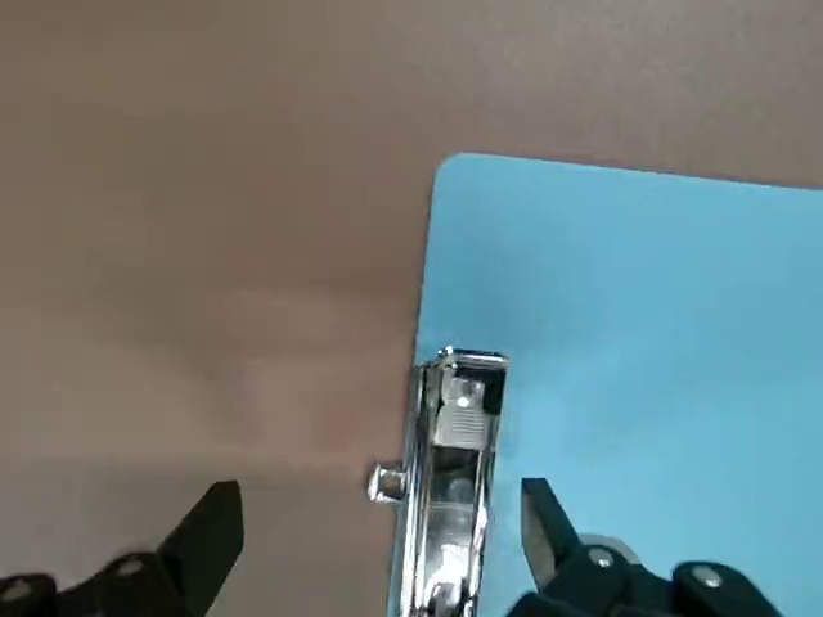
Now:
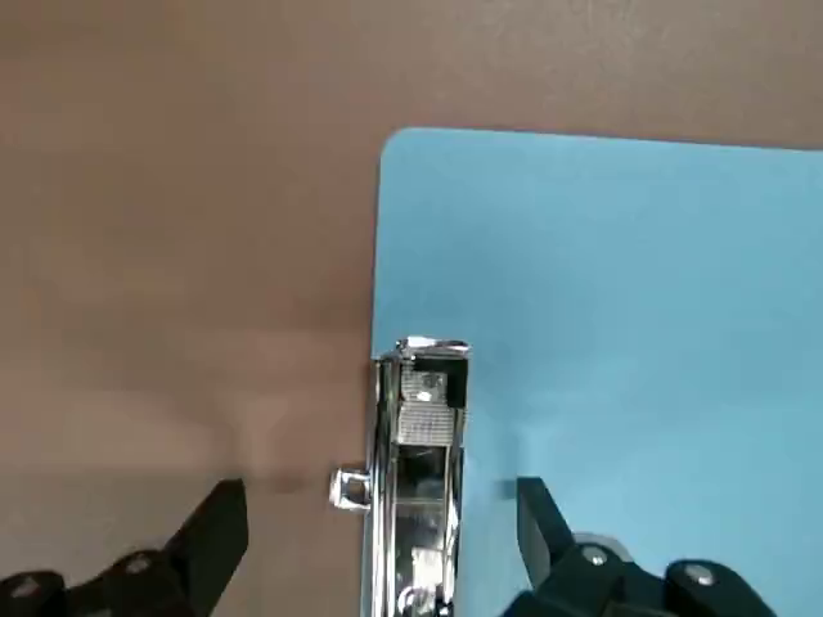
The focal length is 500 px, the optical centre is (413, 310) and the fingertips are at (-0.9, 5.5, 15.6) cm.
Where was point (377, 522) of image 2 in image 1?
[410, 517]
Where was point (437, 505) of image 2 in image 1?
[468, 503]
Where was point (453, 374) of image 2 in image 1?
[490, 383]
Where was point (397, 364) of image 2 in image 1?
[439, 371]
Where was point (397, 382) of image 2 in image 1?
[438, 388]
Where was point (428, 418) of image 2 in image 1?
[465, 422]
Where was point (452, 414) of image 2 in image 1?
[486, 420]
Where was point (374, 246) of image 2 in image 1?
[424, 260]
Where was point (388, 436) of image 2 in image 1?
[426, 437]
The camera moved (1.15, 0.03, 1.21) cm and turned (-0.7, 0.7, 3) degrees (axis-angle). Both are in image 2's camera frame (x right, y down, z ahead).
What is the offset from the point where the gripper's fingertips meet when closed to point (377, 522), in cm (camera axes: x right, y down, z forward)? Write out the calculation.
Match in image 1: (410, 517)
Lens distortion: small
Corrected for the turn = (410, 517) rotated by (0.7, -0.7, -3) degrees = (415, 510)
Shift in x = 415 − 377 = 38 px
Pixels from centre = 415 − 413 = 2 px
Depth = (focal length × move right − pixels from centre × move ahead) / shift = (500 × 1.15 − 2 × 1.21) / 38 = (575 − 2.42) / 38 = 572.58 / 38 = 15.1 cm
Right of the camera = (x − centre x) × depth / focal length = (377 − 413) × 15.1 / 500 = -1.1 cm
Down from the camera = (y − centre y) × depth / focal length = (522 − 310) × 15.1 / 500 = 6.4 cm
From the fingertips = (right, down, depth) − fingertips = (-1.1, 6.4, 15.1) − (-0.9, 5.5, 15.6) = (-0.2, 0.9, -0.5) cm
Between the fingers? yes
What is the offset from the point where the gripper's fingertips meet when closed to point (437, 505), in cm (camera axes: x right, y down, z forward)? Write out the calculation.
Match in image 1: (468, 503)
Lens distortion: small
Corrected for the turn = (468, 503) rotated by (0.7, -0.7, -3) degrees = (471, 493)
Shift in x = 471 − 437 = 34 px
Pixels from centre = 471 − 413 = 58 px
Depth = (focal length × move right − pixels from centre × move ahead) / shift = (500 × 1.15 − 58 × 1.21) / 34 = (575 − 70.18) / 34 = 504.82 / 34 = 14.8 cm
Right of the camera = (x − centre x) × depth / focal length = (437 − 413) × 14.8 / 500 = 0.7 cm
Down from the camera = (y − centre y) × depth / focal length = (505 − 310) × 14.8 / 500 = 5.8 cm
From the fingertips = (right, down, depth) − fingertips = (0.7, 5.8, 14.8) − (-0.9, 5.5, 15.6) = (1.6, 0.3, -0.8) cm
Between the fingers? yes
